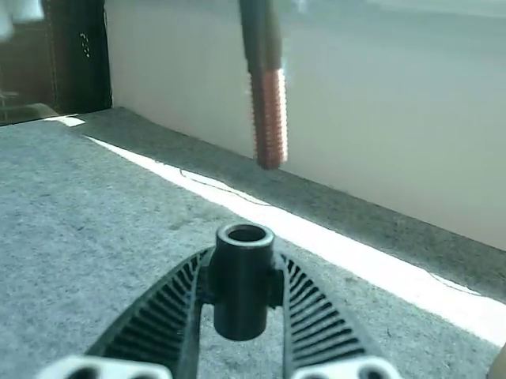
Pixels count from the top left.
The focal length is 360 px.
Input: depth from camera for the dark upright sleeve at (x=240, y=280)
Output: Roughly 4.4 inches
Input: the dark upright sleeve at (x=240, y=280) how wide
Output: Roughly 0.8 inches
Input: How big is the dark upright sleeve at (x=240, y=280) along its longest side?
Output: Roughly 1.6 inches
